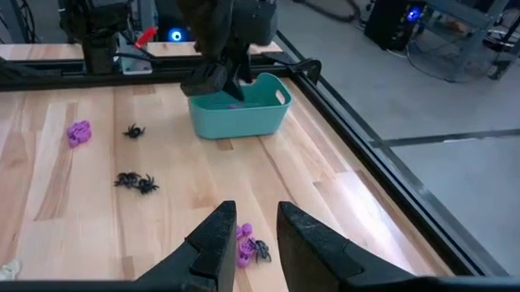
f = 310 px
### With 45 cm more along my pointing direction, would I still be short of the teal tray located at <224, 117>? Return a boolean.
false

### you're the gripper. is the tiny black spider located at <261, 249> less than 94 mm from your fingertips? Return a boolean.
false

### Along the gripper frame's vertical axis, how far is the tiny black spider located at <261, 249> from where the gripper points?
You'd move 13.9 cm down.

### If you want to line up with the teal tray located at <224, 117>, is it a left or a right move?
Confirmed: left.

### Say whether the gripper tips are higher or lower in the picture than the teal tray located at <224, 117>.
The gripper tips are lower in the picture.

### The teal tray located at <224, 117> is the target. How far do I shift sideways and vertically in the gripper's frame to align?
You'd move 2.6 cm left and 3.0 cm down.

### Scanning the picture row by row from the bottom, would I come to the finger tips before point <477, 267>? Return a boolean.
False.

